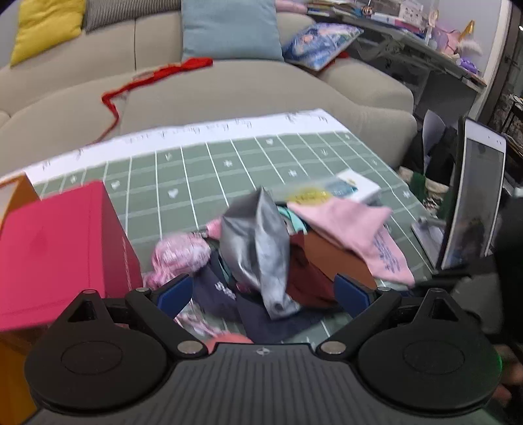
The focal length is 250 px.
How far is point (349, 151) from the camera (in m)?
0.45
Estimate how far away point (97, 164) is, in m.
0.36
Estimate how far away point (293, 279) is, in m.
0.20
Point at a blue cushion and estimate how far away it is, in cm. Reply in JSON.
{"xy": [218, 28], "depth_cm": 74.4}
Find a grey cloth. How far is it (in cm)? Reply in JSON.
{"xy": [255, 236], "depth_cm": 20.7}
